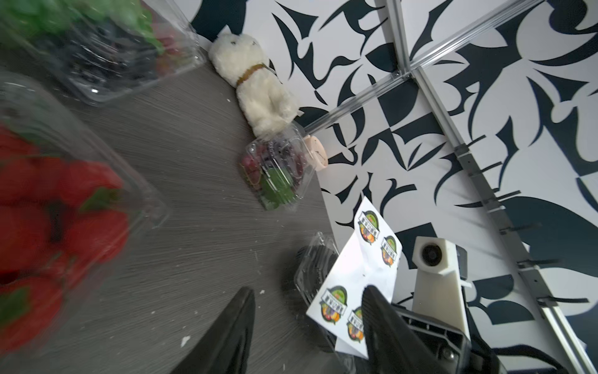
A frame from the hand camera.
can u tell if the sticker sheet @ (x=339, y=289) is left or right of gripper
Right, I think.
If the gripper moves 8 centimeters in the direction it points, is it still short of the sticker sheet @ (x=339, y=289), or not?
nope
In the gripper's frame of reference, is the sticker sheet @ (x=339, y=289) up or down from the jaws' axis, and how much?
You'd move 4.0 centimeters down.
